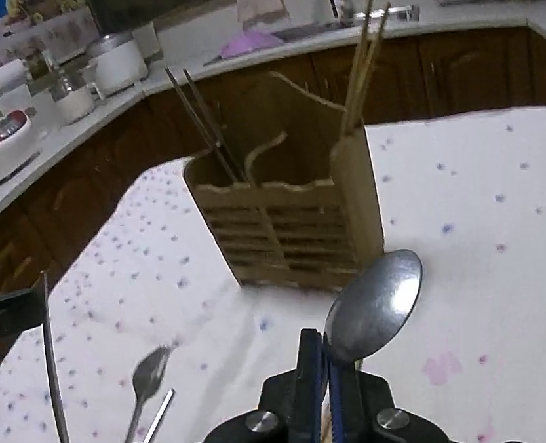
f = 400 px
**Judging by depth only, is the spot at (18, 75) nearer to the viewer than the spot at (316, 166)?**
no

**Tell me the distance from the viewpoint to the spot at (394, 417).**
7.7 centimeters

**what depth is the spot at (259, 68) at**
133.5 centimeters

